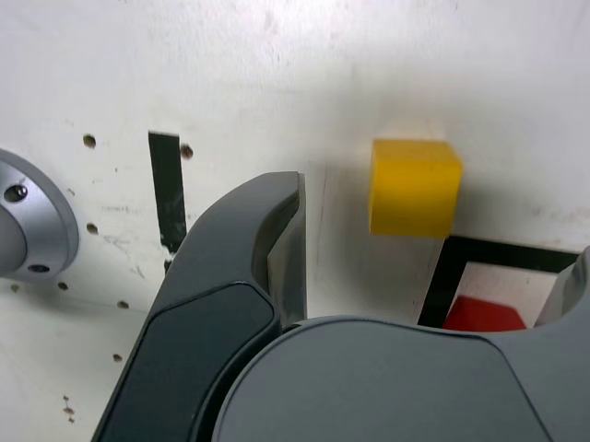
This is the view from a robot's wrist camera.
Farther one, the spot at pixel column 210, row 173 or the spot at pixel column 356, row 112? The spot at pixel column 210, row 173.
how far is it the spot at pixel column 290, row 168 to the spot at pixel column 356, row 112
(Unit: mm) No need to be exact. About 50 mm.
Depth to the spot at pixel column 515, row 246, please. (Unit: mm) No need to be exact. About 221 mm.
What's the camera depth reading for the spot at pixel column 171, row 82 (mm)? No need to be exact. About 207 mm.
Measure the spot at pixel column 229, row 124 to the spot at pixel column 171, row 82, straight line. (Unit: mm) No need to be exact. About 41 mm.
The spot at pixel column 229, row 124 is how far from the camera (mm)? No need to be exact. About 213 mm.
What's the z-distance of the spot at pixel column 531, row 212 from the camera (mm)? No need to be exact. About 209 mm.
